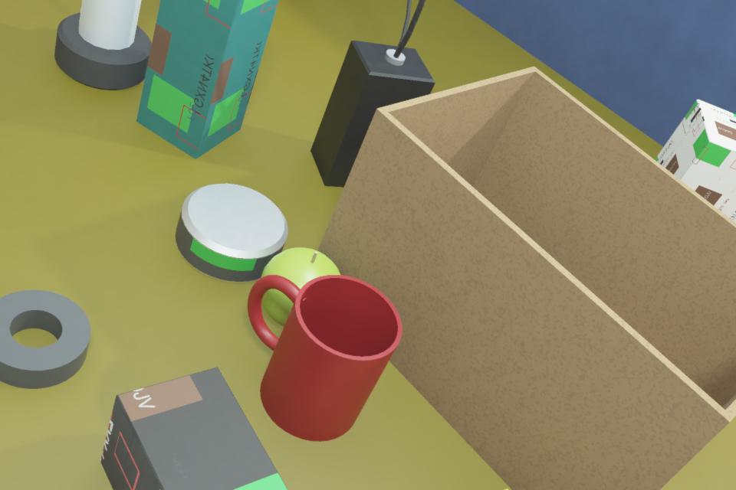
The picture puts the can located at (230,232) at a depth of 26.0 in.
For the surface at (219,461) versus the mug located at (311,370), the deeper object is the mug located at (311,370).
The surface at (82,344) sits 22.0 in from the camera.
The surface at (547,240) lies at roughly 30.3 in from the camera.
